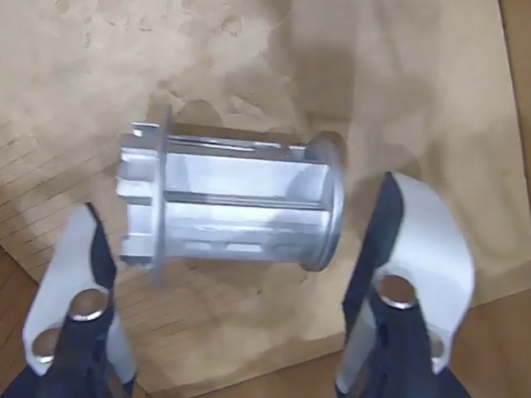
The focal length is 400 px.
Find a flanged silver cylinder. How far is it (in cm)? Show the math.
Location: (241, 194)
Edge pixels: (121, 197), (343, 189)
Apparent span = sqrt((343 - 121)^2 + (197 - 189)^2) = 222 px
Actual span: about 6.6 cm
Depth = focal length * actual span / apparent span = 400 * 6.6 / 222 = 11.9 cm
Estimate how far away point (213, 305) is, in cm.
19.6
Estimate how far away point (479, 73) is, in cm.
13.6
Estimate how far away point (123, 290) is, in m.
0.190
